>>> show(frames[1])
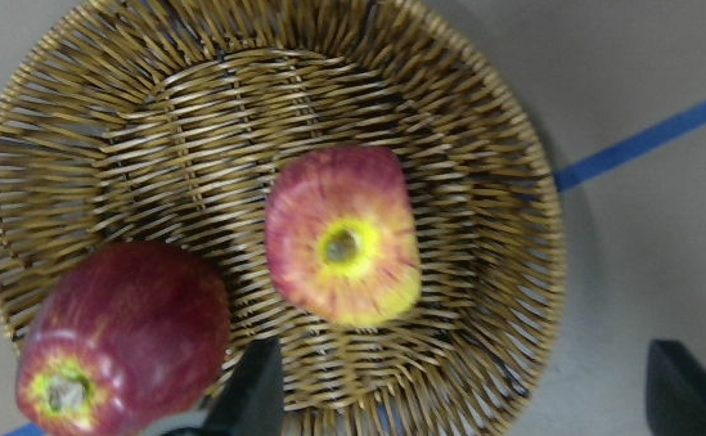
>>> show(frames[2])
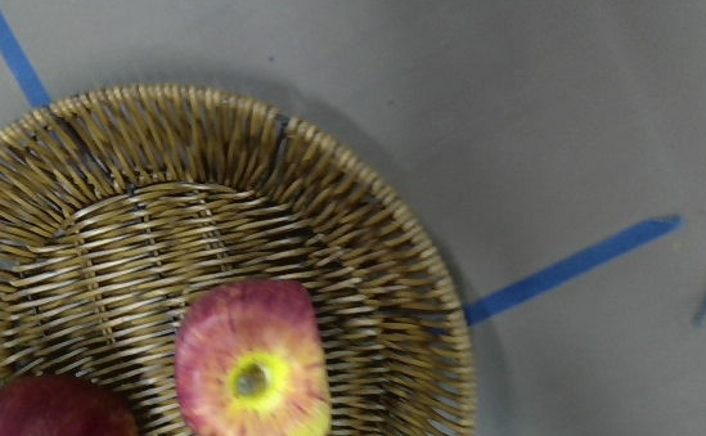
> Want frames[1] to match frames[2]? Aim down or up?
up
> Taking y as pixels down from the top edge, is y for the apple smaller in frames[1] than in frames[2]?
yes
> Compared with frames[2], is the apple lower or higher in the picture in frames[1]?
higher
